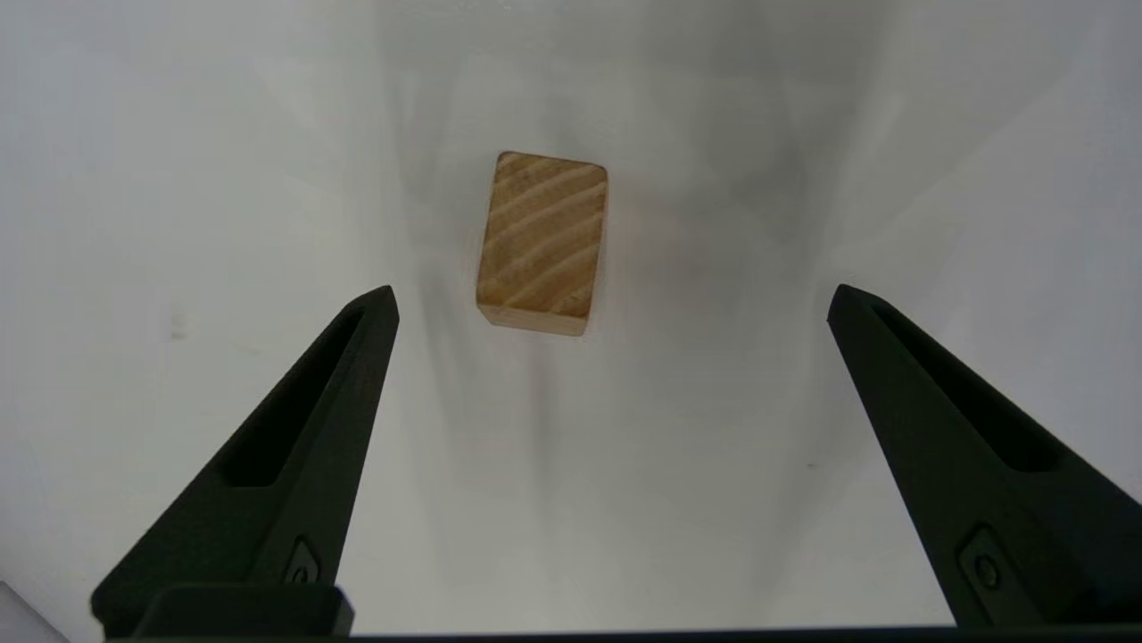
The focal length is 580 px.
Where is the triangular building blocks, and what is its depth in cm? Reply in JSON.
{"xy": [542, 242], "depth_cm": 12.6}
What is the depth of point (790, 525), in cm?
19.8
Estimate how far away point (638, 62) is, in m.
0.115
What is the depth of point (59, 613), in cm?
29.6
